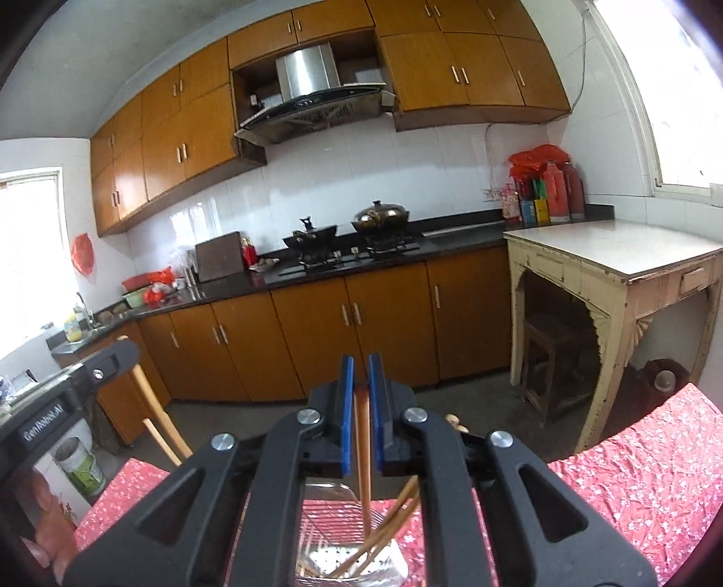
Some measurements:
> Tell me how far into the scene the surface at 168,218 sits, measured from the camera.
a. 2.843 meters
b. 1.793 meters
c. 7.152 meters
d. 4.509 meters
b. 1.793 meters
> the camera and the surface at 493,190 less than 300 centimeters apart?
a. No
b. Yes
b. Yes
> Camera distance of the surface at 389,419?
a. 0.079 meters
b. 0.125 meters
a. 0.079 meters
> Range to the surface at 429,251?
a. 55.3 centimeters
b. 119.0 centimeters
b. 119.0 centimeters
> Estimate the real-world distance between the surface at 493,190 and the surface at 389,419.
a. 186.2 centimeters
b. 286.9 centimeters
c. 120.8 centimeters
a. 186.2 centimeters
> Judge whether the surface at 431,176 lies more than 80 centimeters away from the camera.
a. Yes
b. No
a. Yes
